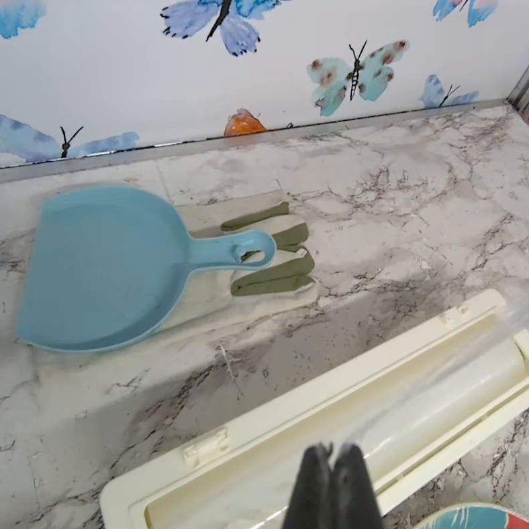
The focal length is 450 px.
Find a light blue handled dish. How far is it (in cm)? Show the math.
Location: (117, 256)
Opposite edges: (134, 341), (164, 200)
Apparent size = sqrt((164 - 134)^2 + (341 - 200)^2) = 144 px
Real size: about 12.5 cm
Depth = focal length * real size / apparent size = 450 * 12.5 / 144 = 39.1 cm
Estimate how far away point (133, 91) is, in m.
0.466
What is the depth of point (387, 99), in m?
0.665
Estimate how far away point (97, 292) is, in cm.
38.7
